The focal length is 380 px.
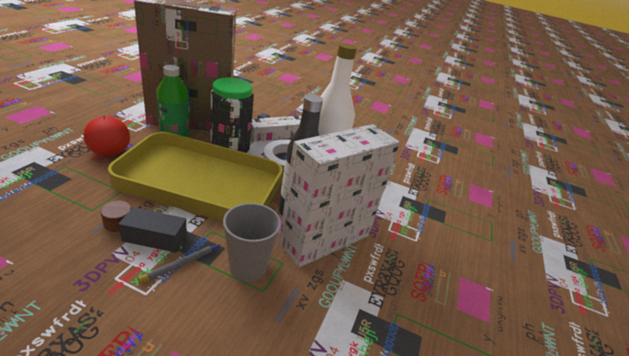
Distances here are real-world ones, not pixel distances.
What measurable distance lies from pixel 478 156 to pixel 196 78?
0.757 m

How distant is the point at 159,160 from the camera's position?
776 millimetres

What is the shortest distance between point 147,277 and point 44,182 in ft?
1.015

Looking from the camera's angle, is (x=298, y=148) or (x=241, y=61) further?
(x=241, y=61)

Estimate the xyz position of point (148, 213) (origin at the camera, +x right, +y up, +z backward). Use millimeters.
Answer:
(-263, -56, -599)

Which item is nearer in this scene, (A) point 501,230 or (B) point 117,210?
(B) point 117,210

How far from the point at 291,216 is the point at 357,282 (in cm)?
15.1

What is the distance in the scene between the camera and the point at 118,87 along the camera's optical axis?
40.17 inches

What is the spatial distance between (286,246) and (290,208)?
0.256 feet

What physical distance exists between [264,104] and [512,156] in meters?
0.720

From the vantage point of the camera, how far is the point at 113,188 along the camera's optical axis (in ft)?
2.256

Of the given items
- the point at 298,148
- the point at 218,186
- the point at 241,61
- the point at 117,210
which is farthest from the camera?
the point at 241,61

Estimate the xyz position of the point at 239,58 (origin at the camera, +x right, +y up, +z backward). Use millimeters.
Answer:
(-273, 435, -1369)

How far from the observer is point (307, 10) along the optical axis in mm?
2257

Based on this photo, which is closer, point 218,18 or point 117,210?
point 117,210

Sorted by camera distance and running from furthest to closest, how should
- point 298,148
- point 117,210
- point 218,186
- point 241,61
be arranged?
point 241,61
point 218,186
point 117,210
point 298,148

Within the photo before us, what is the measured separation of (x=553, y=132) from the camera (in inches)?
50.23

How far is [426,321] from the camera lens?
562 millimetres

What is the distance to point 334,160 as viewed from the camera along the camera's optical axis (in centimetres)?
50.8

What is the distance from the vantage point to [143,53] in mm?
796

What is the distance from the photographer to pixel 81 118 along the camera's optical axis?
0.866 m

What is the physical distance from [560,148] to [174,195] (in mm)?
1137

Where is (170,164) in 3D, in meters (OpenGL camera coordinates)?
(-0.295, 0.028, -0.772)
